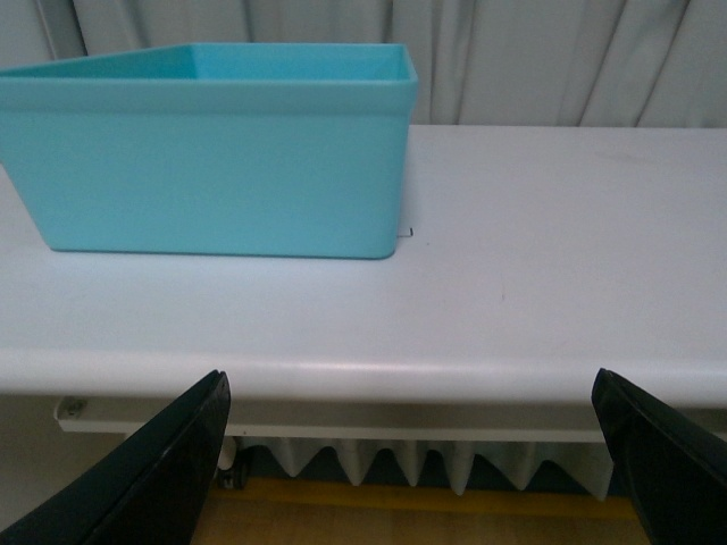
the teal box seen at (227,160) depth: 269 mm
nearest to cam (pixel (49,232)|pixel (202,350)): Pixel (202,350)
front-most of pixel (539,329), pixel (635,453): Pixel (635,453)
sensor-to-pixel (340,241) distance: 304 mm
